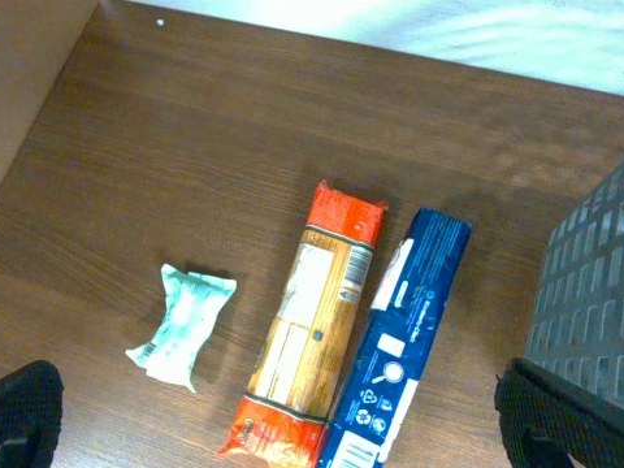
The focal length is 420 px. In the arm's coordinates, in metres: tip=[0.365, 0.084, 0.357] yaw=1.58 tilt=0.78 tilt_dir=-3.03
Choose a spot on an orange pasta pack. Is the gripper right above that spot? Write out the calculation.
Orange pasta pack: at (285, 404)
Where the gripper would land: (328, 375)
Offset right in the image ≈ -0.041 m
Offset up in the image ≈ -0.028 m
Image right, in the arm's axes = (cos(yaw), sin(yaw)) = (cos(1.58), sin(1.58)) = (-0.009, 1.000)
Image up, in the arm's axes = (-sin(yaw), cos(yaw)) = (-1.000, -0.009)
Move = offset right · image right + offset up · image up = -0.041 · (-0.009, 1.000) + (-0.028) · (-1.000, -0.009) = (0.028, -0.041) m
New position = tip + move = (0.365, 0.084) + (0.028, -0.041) = (0.393, 0.043) m
Length of the move = √(0.028² + (-0.041)²) = 0.050 m
Lined up (within 0.02 m)? 0.050 ≥ 0.02, so no
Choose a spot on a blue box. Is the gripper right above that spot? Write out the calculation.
Blue box: at (412, 294)
Where the gripper would land: (328, 375)
Offset right in the image ≈ 0.081 m
Offset up in the image ≈ 0.071 m
Image right, in the arm's axes = (cos(yaw), sin(yaw)) = (cos(1.58), sin(1.58)) = (-0.009, 1.000)
Image up, in the arm's axes = (-sin(yaw), cos(yaw)) = (-1.000, -0.009)
Move = offset right · image right + offset up · image up = 0.081 · (-0.009, 1.000) + 0.071 · (-1.000, -0.009) = (-0.072, 0.080) m
New position = tip + move = (0.365, 0.084) + (-0.072, 0.080) = (0.293, 0.164) m
Length of the move = √((-0.072)² + 0.080²) = 0.108 m
Lined up (within 0.02 m)? 0.108 ≥ 0.02, so no
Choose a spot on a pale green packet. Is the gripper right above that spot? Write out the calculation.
Pale green packet: at (198, 293)
Where the gripper would land: (328, 375)
Offset right in the image ≈ -0.136 m
Offset up in the image ≈ 0.082 m
Image right, in the arm's axes = (cos(yaw), sin(yaw)) = (cos(1.58), sin(1.58)) = (-0.009, 1.000)
Image up, in the arm's axes = (-sin(yaw), cos(yaw)) = (-1.000, -0.009)
Move = offset right · image right + offset up · image up = -0.136 · (-0.009, 1.000) + 0.082 · (-1.000, -0.009) = (-0.081, -0.137) m
New position = tip + move = (0.365, 0.084) + (-0.081, -0.137) = (0.284, -0.053) m
Length of the move = √((-0.081)² + (-0.137)²) = 0.159 m
Lined up (within 0.02 m)? 0.159 ≥ 0.02, so no
